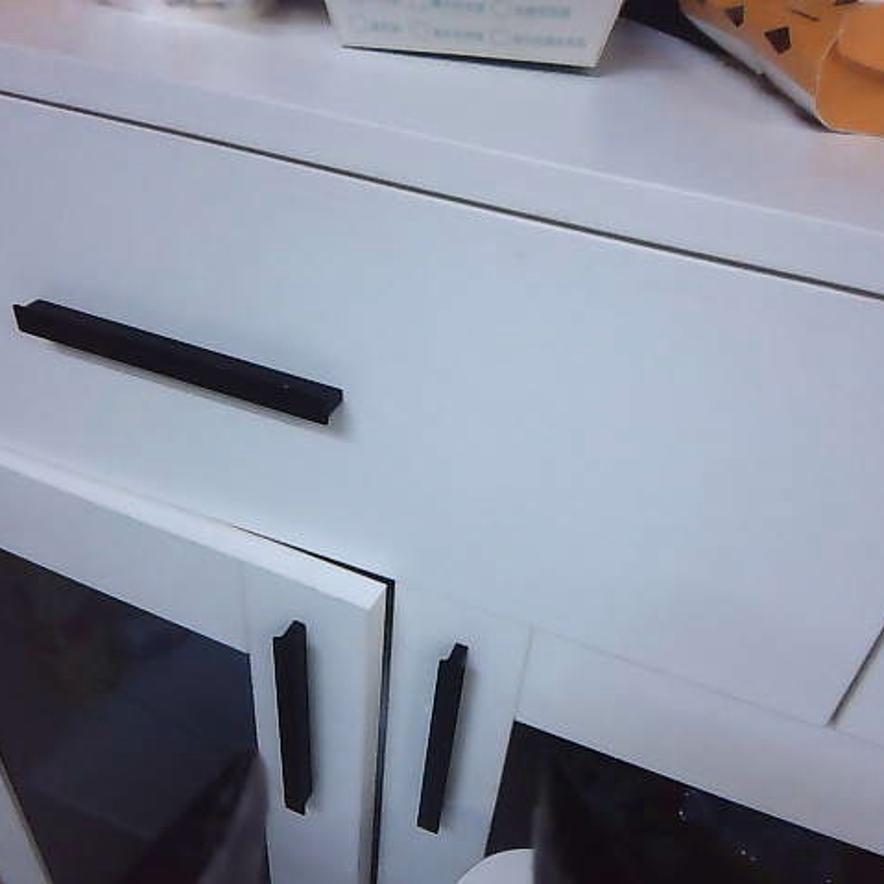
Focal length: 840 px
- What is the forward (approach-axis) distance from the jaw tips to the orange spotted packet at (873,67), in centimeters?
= 26.5
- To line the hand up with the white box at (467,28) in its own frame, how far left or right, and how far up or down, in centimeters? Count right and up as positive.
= -0.1, 4.6
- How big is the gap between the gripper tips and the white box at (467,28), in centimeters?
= 31.4
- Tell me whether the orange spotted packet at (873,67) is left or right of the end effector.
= right
